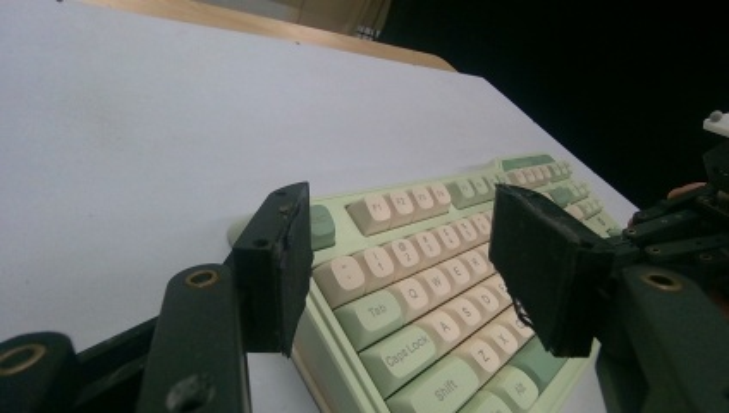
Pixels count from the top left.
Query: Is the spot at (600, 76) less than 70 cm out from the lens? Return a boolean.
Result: False
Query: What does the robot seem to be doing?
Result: Reaching toward a keyboard
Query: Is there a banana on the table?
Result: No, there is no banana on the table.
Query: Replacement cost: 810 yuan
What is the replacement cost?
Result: The replacement cost is 810 yuan.
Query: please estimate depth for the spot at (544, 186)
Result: 33.7 cm
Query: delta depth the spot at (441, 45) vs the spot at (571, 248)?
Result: 131.9 cm
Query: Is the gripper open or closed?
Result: The gripper is open.
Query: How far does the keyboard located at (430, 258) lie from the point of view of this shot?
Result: 18.8 cm
